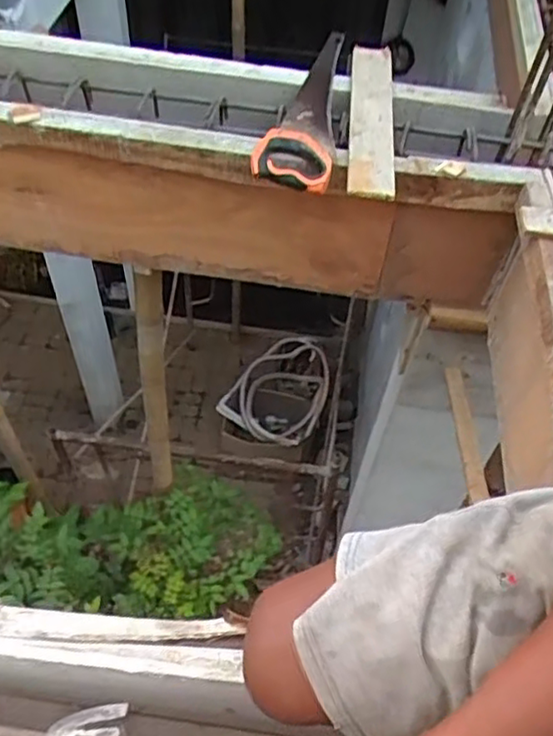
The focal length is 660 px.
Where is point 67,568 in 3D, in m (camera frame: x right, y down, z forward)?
(-0.598, 0.574, 1.927)

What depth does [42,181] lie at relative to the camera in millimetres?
1211

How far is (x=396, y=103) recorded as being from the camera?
4.103ft

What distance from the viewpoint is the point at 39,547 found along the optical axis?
6.068 feet

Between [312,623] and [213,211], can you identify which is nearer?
[312,623]

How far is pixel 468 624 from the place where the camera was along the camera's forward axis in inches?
18.60

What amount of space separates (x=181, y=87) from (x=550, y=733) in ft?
3.712

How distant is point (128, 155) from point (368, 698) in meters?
0.953

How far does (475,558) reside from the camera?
494 millimetres

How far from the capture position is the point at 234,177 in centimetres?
119.0

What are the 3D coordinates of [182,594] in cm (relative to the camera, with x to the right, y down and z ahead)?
(-27.7, 67.2, 198.5)

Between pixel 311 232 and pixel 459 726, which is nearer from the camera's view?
pixel 459 726

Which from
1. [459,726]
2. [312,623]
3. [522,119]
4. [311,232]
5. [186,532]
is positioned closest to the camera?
[459,726]

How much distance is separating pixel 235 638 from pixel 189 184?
813 mm

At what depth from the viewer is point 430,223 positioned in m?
1.247

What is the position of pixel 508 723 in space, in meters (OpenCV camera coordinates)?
(0.146, 0.223, 0.417)

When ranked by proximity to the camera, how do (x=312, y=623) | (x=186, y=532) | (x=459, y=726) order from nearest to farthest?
(x=459, y=726), (x=312, y=623), (x=186, y=532)

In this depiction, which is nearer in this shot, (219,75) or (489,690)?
(489,690)

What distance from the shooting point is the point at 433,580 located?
1.626 ft

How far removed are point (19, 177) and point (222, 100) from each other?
39.6cm

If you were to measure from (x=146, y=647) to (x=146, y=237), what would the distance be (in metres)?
0.878

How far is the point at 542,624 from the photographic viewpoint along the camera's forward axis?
439 millimetres

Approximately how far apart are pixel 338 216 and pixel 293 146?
18.2cm
